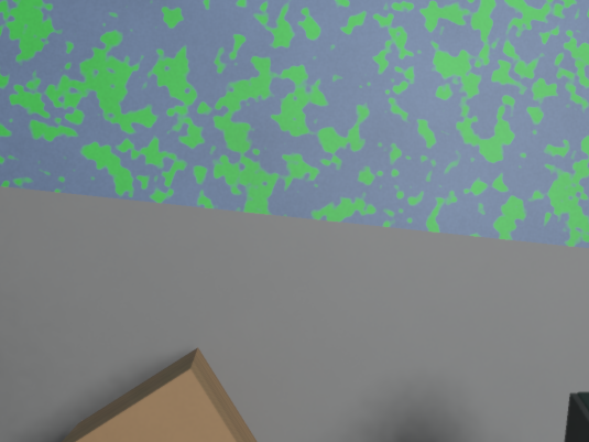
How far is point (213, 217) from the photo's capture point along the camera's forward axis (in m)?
0.161

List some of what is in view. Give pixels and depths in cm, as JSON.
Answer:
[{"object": "cube", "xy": [164, 441], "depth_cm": 12.9}]

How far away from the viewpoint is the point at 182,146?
16.3 centimetres

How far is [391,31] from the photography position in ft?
0.550

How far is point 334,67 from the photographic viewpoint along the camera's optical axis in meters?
0.166

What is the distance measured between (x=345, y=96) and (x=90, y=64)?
0.183 ft

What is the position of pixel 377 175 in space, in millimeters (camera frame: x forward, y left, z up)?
(166, -18, 10)

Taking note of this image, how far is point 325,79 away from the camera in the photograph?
16.6 centimetres

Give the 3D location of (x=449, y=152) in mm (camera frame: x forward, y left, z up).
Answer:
(168, -35, 15)

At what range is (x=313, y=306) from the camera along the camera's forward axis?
0.531ft

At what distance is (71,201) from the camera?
159 mm

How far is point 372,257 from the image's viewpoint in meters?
0.164
